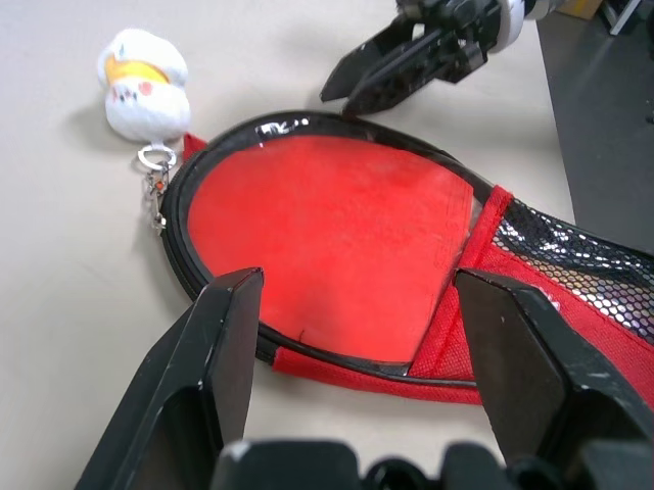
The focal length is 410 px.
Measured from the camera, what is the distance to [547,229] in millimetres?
222

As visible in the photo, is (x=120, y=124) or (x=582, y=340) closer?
(x=582, y=340)

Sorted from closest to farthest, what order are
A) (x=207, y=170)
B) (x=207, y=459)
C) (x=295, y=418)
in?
(x=207, y=459)
(x=295, y=418)
(x=207, y=170)

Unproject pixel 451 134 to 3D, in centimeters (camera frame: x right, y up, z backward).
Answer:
(9.0, 8.3, -30.2)

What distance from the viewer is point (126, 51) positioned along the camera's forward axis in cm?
22.3

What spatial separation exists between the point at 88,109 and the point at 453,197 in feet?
0.789

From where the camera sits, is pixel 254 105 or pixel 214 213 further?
pixel 254 105

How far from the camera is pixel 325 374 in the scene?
0.520 ft

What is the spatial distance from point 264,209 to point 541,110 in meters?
0.270

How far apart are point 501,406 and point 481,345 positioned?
14 millimetres

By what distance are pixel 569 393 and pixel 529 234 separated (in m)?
0.181

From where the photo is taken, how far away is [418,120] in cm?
30.4

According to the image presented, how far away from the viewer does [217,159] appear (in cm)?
22.7

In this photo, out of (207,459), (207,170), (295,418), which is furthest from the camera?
(207,170)

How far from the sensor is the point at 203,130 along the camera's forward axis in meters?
0.264

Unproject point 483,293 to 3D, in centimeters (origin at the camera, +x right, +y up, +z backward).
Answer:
(3.4, -1.1, -8.9)

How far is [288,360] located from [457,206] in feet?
0.455

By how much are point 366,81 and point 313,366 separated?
0.573 ft

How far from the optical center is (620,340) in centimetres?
18.5

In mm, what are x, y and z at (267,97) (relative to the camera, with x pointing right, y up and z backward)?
(-48, 111, -301)

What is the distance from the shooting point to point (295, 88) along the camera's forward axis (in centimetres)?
31.3

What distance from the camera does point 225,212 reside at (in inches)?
8.06
